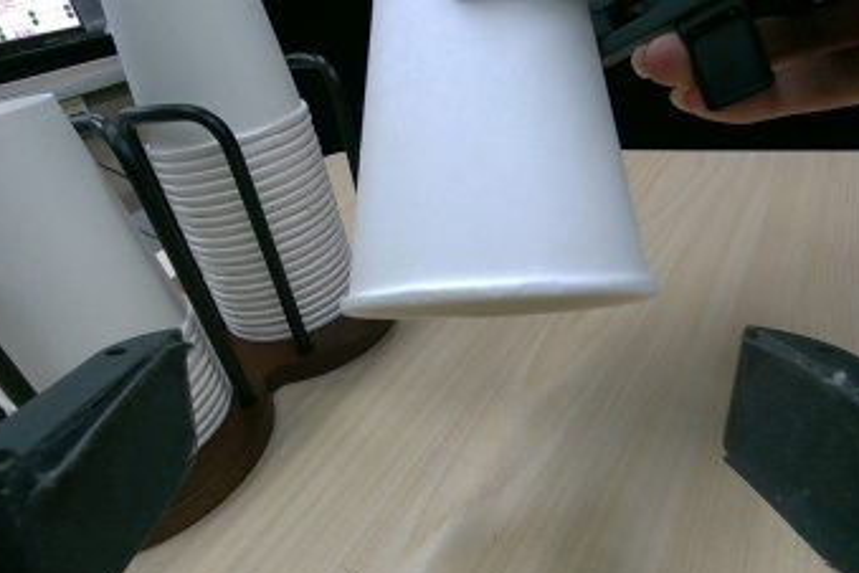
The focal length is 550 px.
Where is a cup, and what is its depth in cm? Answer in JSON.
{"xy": [492, 153], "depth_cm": 11.2}
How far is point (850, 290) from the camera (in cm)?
24.1
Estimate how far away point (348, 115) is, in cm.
25.9
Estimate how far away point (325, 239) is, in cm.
26.3
